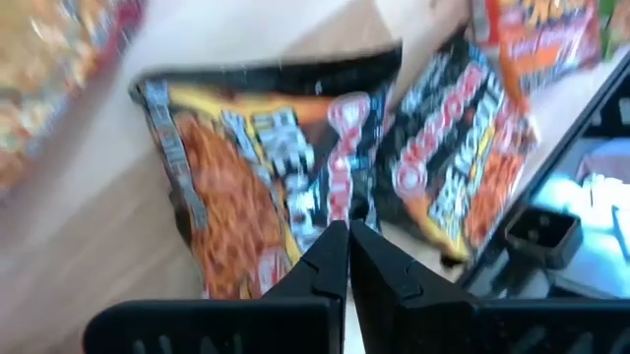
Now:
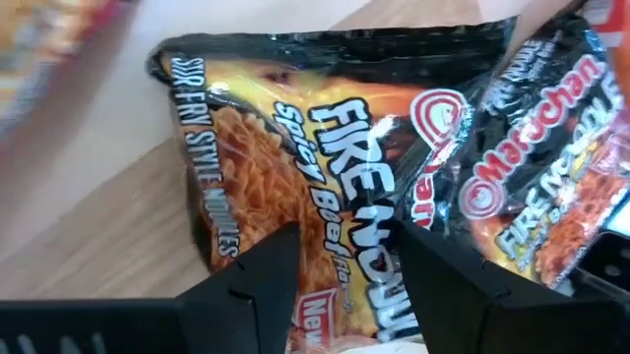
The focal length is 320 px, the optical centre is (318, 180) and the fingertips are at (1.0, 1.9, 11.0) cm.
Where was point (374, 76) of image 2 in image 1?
[299, 91]
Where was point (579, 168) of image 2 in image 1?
[484, 149]
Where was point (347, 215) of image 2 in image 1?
[279, 187]
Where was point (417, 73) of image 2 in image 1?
[333, 87]
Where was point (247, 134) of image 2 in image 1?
[204, 135]
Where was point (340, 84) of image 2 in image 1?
[273, 97]
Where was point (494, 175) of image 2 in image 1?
[417, 158]
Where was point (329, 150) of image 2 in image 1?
[265, 142]
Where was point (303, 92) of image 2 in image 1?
[245, 104]
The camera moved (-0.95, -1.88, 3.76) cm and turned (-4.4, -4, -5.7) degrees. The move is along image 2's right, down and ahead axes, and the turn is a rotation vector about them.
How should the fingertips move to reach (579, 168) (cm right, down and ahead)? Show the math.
Match in image 1: (484, 149)
Lens distortion: small
With the camera's turn undone = (484, 149) rotated by (4.4, 4, 5.7) degrees = (519, 141)
Shift in x = 519 - 579 = -60 px
Pixels from centre = 519 - 318 = 201 px
Depth = (focal length * move right - pixels from centre * move ahead) / shift = (320 * (-0.95) - 201 * 3.76) / (-60) = (-304 - 755.76) / (-60) = -1059.76 / (-60) = 17.7 cm
Right of the camera ≈ 14.7 cm
Down from the camera ≈ -0.6 cm
Offset = (right, down, depth) - fingertips = (14.7, -0.6, 17.7) - (1.0, 1.9, 11.0) = (13.7, -2.5, 6.7) cm
Between the fingers? no
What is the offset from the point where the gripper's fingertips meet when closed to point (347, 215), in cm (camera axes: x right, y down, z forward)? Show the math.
Match in image 1: (279, 187)
Lens distortion: small
With the camera's turn undone = (279, 187) rotated by (4.4, 4, 5.7) degrees = (302, 160)
Shift in y = 160 - 215 = -55 px
Pixels from centre = 160 - 180 = -20 px
Depth = (focal length * move down - pixels from centre * move ahead) / shift = (320 * (-1.88) - (-20) * 3.76) / (-55) = (-601.6 - (-75.2)) / (-55) = -526.4 / (-55) = 9.6 cm
Right of the camera = (x - centre x) * depth / focal length = (347 - 318) * 9.6 / 320 = 0.9 cm
Down from the camera = (y - centre y) * depth / focal length = (215 - 180) * 9.6 / 320 = 1.1 cm
Offset = (right, down, depth) - fingertips = (0.9, 1.1, 9.6) - (1.0, 1.9, 11.0) = (-0.1, -0.8, -1.4) cm
Between the fingers? maybe
